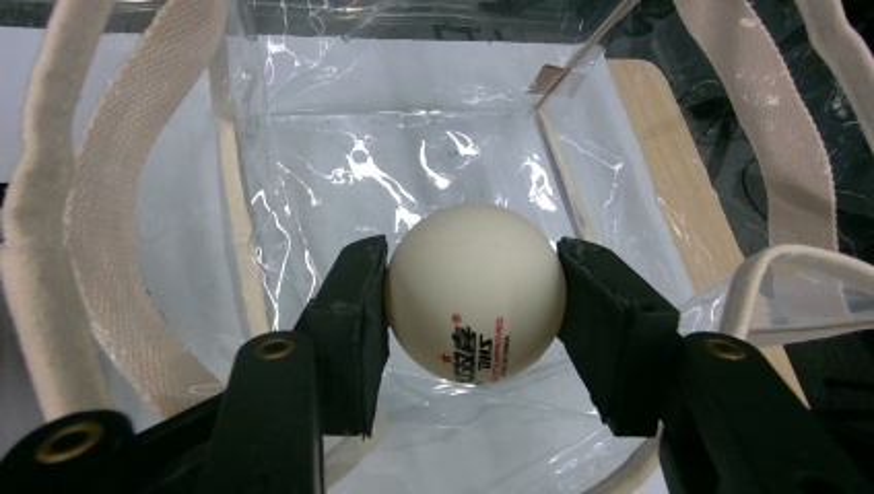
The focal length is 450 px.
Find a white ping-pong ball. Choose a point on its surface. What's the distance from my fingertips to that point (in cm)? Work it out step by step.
Where the fingertips would meet: pixel (471, 272), depth ≈ 11.2 cm
White ping-pong ball: pixel (475, 287), depth ≈ 8.1 cm
Ahead = object depth − fingertip depth = 8.1 − 11.2 = -3.1 cm
Right of the fingertips ≈ -0.2 cm
Down from the fingertips ≈ 0.1 cm
Total distance = √(ahead² + right² + down²) = √((-3.1)² + (-0.2)² + 0.1²) = 3.1 cm
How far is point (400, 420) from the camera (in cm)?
26.2
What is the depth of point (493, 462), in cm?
27.0
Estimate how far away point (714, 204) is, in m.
0.430
